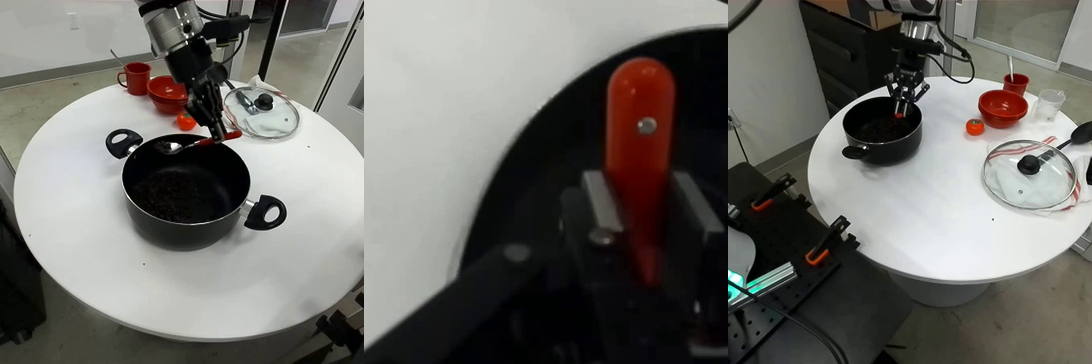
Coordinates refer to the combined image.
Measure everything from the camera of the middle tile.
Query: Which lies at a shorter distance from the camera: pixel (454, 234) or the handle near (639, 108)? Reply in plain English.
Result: In this photo, of pixel (454, 234) and the handle near (639, 108), the one closer to the camera is the handle near (639, 108).
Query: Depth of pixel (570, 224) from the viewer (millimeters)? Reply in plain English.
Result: Looking through the camera, pixel (570, 224) is about 140 mm away.
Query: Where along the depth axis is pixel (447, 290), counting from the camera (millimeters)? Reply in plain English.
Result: Seen from the camera, pixel (447, 290) lies at a depth of 112 mm.
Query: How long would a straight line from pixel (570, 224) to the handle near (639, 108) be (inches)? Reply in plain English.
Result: The segment joining pixel (570, 224) and the handle near (639, 108) has a length of 1.5 in.
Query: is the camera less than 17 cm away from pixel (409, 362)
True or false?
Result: True.
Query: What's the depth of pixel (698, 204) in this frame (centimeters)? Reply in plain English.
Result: In this image, the depth of pixel (698, 204) is roughly 14.7 cm.
